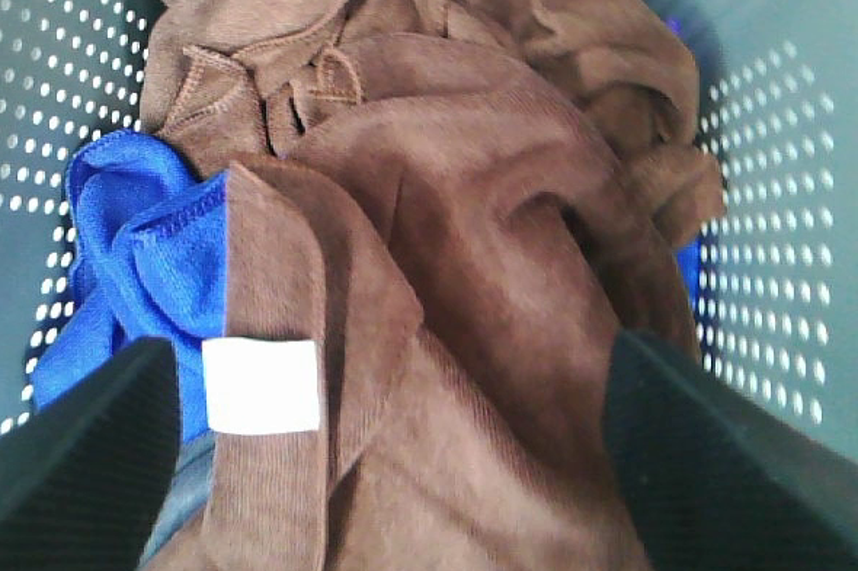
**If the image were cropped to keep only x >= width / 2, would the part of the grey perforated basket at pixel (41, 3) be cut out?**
yes

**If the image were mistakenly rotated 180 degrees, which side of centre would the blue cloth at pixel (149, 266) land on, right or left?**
right

